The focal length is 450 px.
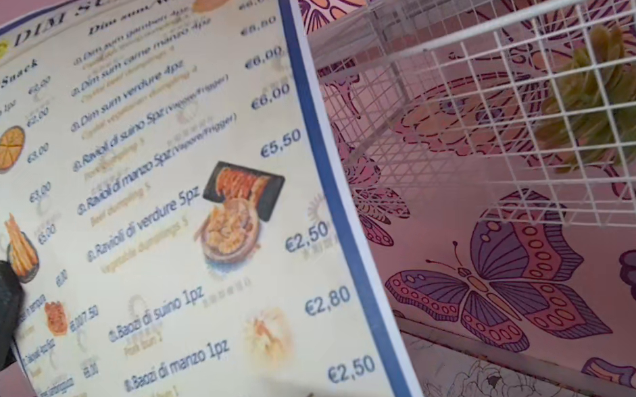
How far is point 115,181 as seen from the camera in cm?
15.0

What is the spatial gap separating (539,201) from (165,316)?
0.373m

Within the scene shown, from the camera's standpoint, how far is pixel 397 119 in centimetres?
48.3

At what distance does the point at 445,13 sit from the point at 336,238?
26.3 cm

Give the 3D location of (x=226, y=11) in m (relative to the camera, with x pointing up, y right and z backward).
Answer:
(0.057, -0.031, -0.153)

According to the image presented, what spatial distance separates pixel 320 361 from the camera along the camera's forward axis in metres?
0.122

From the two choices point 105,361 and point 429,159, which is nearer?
point 105,361

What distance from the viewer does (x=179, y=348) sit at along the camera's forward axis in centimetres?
14.1

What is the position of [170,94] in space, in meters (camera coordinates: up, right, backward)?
(0.031, -0.048, -0.148)

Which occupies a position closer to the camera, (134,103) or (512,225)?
(134,103)

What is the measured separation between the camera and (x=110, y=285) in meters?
0.152

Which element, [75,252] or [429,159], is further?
[429,159]

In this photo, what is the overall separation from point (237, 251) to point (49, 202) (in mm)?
87

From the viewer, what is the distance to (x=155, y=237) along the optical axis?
0.143 m

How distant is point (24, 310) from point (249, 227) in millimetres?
137

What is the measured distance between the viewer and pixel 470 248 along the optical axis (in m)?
0.520

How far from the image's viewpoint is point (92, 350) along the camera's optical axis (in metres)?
0.164
